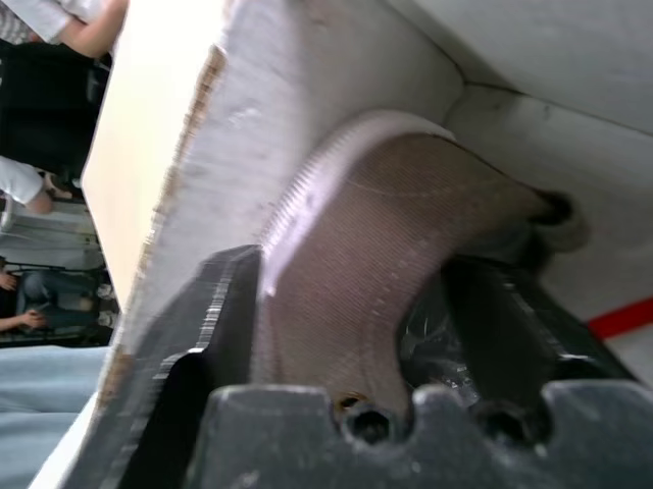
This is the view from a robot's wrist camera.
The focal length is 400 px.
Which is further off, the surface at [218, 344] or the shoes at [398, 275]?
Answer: The more distant is the shoes at [398, 275].
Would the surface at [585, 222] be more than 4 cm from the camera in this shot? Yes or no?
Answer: Yes.
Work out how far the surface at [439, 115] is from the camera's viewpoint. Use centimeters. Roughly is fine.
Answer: Approximately 13 cm.
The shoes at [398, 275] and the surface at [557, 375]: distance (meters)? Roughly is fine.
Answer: I'd say 0.03 m.
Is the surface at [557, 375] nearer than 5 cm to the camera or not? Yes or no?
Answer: No.
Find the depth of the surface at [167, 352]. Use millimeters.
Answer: It's roughly 62 mm from the lens.
